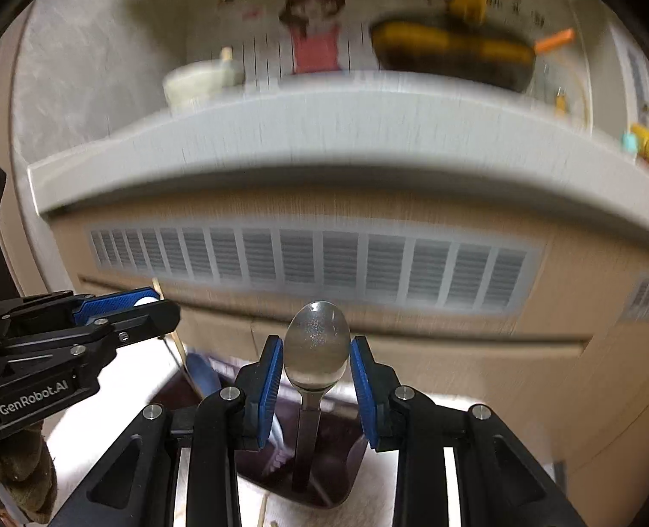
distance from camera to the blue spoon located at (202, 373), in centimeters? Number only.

20.3

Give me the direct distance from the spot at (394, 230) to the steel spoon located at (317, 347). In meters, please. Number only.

0.121

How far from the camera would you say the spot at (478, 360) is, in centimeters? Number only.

24.3

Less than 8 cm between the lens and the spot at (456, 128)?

No.

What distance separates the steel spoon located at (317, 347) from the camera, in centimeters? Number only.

11.8

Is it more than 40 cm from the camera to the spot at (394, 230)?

No.

